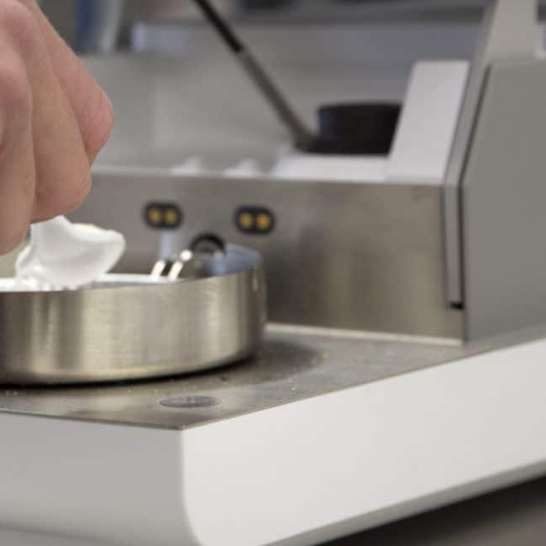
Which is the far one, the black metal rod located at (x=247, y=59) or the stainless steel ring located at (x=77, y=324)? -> black metal rod
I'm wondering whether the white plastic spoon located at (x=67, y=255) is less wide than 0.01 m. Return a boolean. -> false
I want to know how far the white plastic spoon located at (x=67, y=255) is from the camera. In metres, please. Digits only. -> 0.84
